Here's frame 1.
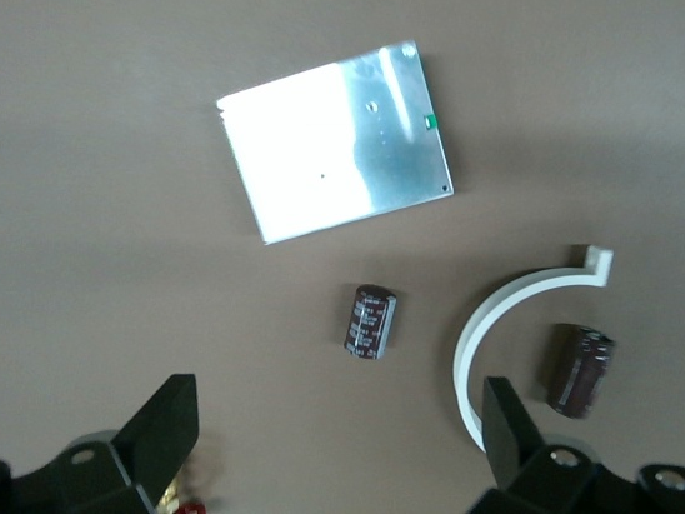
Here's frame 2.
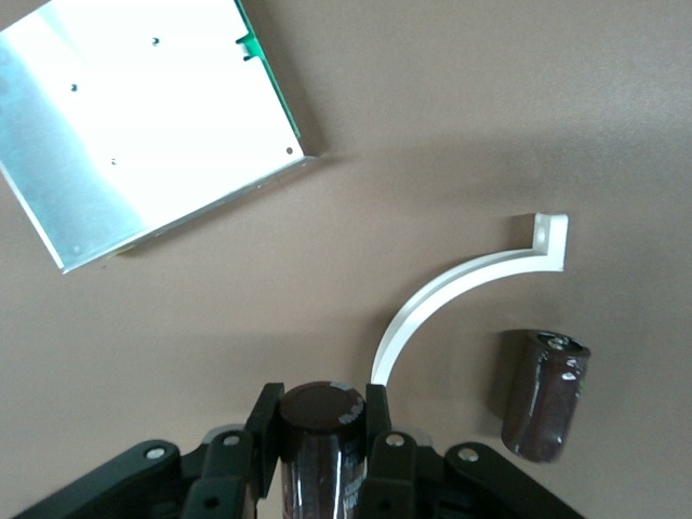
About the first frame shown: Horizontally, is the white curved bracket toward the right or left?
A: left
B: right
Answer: B
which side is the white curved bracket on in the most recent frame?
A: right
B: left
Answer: A
